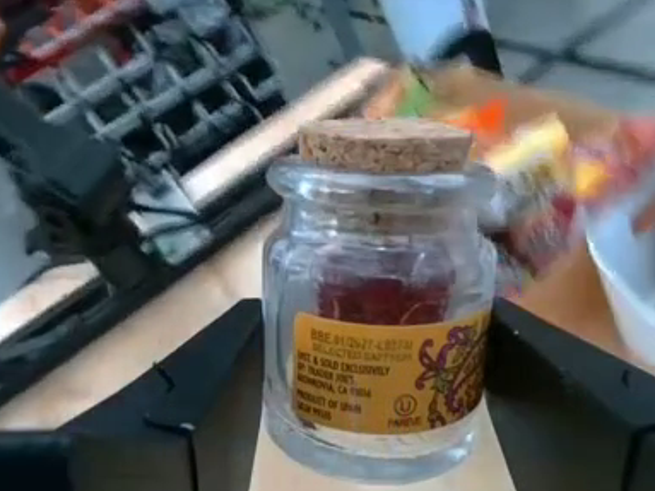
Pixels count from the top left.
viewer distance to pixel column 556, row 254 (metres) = 0.315
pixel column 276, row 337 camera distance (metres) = 0.094
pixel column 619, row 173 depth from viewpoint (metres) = 0.292
